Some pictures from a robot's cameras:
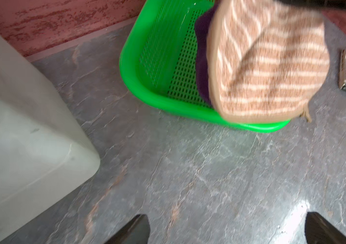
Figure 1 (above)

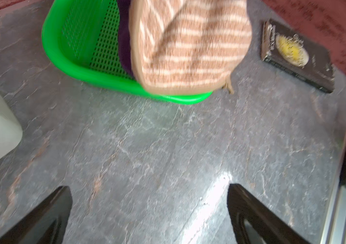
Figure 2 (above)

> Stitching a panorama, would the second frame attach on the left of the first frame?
no
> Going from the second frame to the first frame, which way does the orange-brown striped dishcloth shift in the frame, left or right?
right
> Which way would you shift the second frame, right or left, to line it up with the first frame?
right
